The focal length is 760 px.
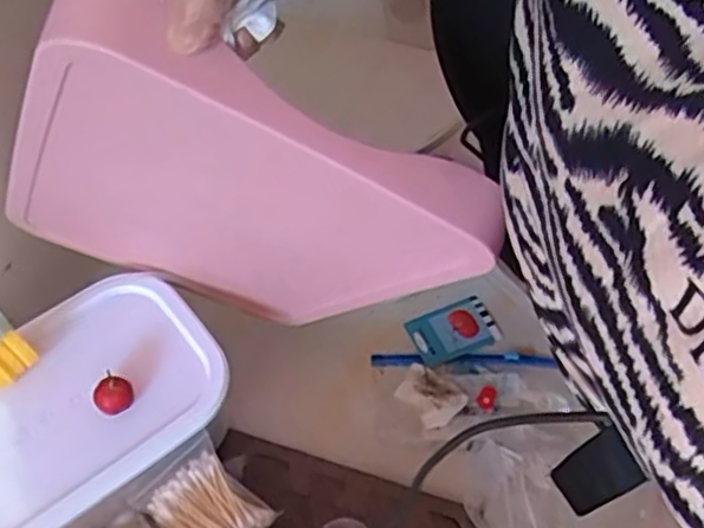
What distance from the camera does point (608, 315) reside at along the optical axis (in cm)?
22.7

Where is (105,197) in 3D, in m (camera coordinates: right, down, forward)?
(-0.174, -0.047, 0.540)

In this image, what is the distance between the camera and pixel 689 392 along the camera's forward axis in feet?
0.647

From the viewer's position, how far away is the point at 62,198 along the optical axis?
0.556 metres

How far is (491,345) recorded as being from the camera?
788mm

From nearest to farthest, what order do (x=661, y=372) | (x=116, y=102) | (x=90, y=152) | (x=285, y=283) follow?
1. (x=661, y=372)
2. (x=116, y=102)
3. (x=90, y=152)
4. (x=285, y=283)

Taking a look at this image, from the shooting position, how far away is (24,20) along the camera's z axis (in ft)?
2.595

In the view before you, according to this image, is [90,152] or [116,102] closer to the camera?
[116,102]

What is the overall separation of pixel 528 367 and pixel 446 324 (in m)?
0.094

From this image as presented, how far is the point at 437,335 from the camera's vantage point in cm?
79.0

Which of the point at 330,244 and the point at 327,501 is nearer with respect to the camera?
the point at 330,244

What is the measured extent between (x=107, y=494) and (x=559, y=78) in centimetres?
46.8

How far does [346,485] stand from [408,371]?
142 millimetres

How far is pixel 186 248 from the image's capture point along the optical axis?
0.603m

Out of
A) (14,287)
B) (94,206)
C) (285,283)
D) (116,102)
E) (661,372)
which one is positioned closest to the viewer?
(661,372)

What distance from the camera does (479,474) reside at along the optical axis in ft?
2.342

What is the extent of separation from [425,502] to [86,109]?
452mm

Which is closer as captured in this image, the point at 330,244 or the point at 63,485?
the point at 330,244

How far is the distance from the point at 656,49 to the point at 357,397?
0.603 m

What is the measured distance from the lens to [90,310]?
2.130 ft

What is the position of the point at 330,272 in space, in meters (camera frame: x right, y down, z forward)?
(-0.016, 0.007, 0.562)

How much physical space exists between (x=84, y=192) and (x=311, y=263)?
167 millimetres

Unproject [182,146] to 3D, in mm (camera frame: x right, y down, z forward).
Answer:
(-98, -68, 442)
